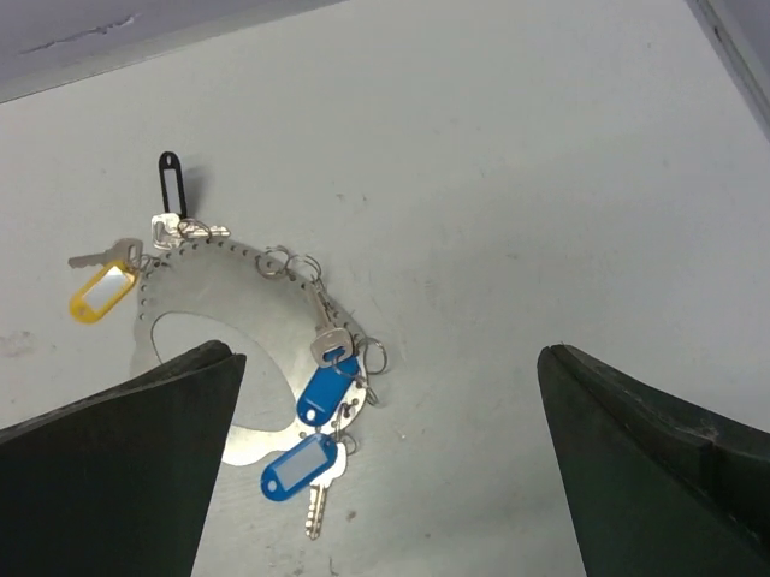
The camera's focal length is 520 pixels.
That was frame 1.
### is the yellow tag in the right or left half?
Left.

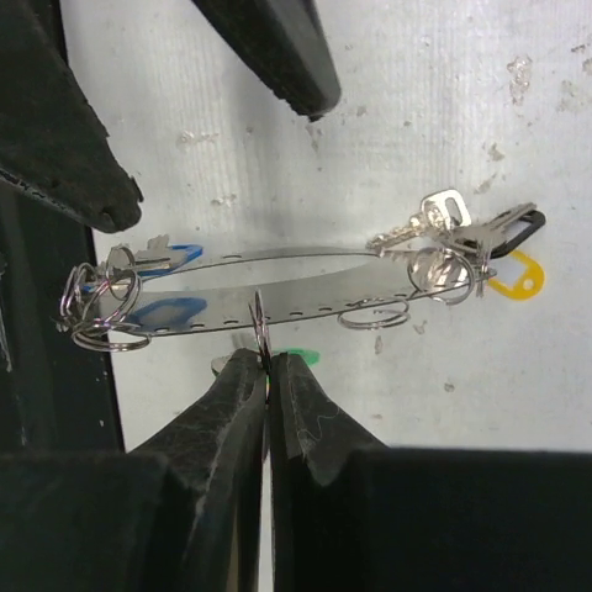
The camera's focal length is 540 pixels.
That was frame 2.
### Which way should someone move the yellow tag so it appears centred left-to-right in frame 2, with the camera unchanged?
Left.

